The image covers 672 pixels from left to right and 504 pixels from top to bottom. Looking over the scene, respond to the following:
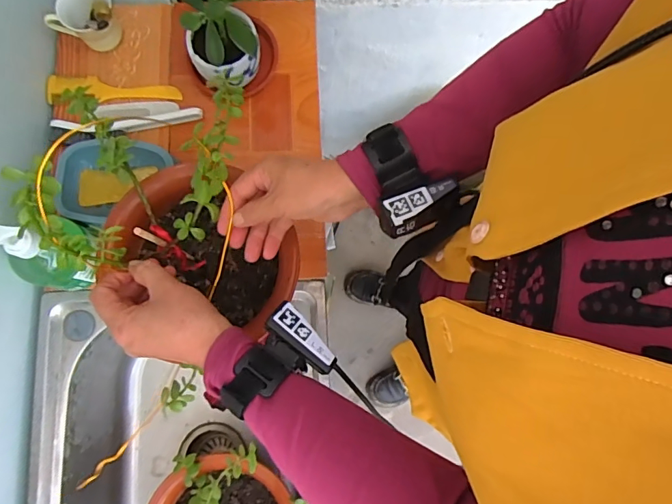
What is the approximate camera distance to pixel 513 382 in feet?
0.66

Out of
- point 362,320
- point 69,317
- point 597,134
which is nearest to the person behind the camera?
point 597,134

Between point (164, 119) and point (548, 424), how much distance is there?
1.995ft

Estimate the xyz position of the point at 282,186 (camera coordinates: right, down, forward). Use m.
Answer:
(-0.047, -0.058, 0.397)

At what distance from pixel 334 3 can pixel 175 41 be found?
0.26m

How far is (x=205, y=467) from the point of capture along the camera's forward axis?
60.8 cm

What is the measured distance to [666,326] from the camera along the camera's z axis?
0.518 ft

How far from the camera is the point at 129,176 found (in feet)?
1.43

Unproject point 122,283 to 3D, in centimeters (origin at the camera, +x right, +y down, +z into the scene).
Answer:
(-18.6, 2.7, 39.5)

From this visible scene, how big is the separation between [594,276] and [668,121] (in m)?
0.06

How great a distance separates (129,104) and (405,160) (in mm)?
459

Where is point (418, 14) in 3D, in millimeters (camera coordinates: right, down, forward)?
(138, -395, 753)

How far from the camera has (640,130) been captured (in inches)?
7.15

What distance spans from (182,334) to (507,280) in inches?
9.81

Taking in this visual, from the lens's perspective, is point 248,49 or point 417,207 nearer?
point 417,207

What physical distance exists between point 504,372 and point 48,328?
0.60m

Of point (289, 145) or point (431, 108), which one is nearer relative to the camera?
point (431, 108)

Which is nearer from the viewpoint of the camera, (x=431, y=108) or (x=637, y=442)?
(x=637, y=442)

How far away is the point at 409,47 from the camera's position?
0.85 meters

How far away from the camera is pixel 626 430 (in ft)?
0.52

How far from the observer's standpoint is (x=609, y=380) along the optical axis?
6.41 inches

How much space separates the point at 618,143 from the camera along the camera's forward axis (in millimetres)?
189

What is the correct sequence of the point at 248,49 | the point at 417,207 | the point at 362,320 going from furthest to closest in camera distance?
the point at 362,320 → the point at 248,49 → the point at 417,207
